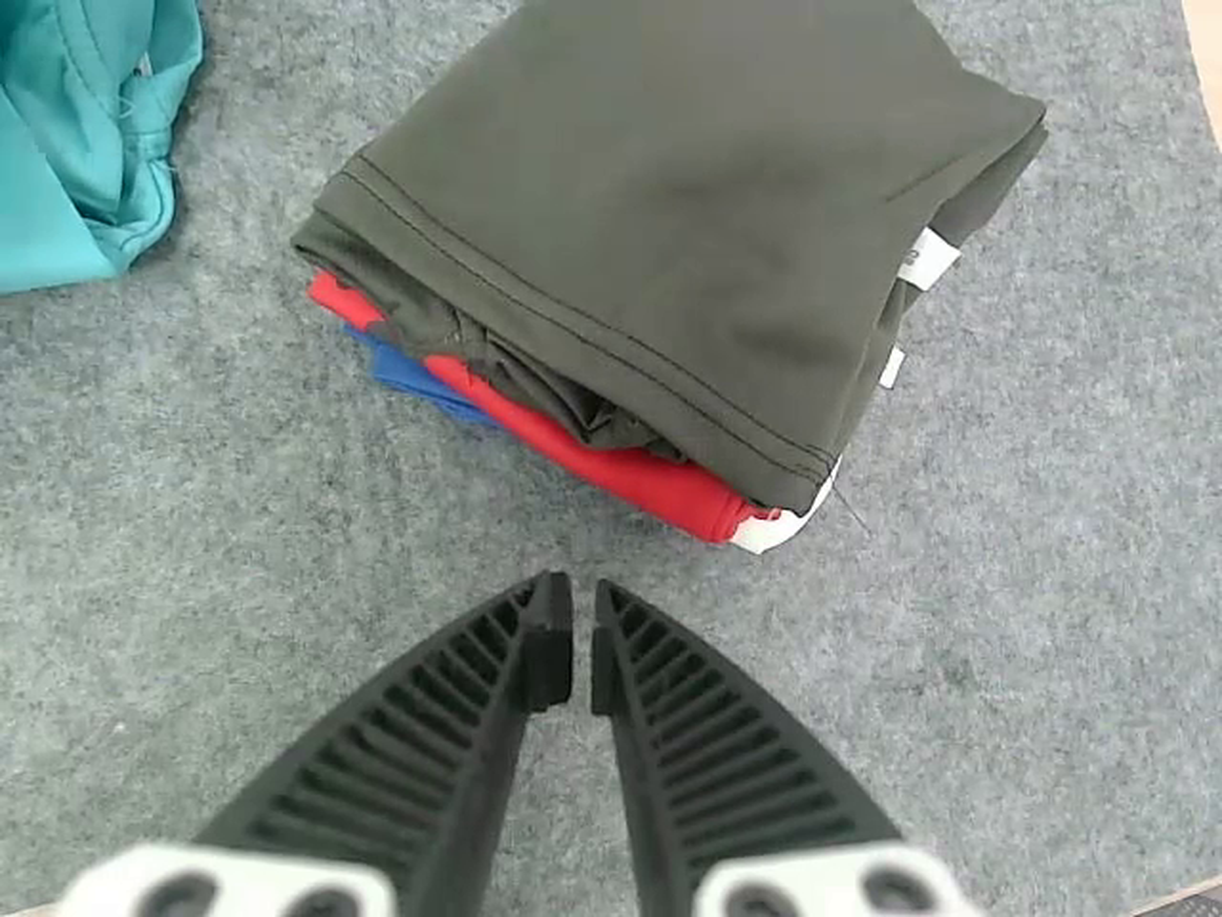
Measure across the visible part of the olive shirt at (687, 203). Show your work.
Actual size ≈ 14.2 cm
Edge pixels: (458, 63), (898, 332)
Size in pixels = sqrt((898 - 458)^2 + (332 - 63)^2) = 516 px
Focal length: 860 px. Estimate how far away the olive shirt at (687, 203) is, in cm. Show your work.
Depth = focal length * actual size / size in pixels = 860 * 14.2 / 516 = 23.7 cm
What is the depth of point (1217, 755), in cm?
34.1
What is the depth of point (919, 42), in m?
0.253
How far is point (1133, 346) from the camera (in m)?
0.358
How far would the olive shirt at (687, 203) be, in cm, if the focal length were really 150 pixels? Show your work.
Depth = focal length * actual size / size in pixels = 150 * 14.2 / 516 = 4.1 cm
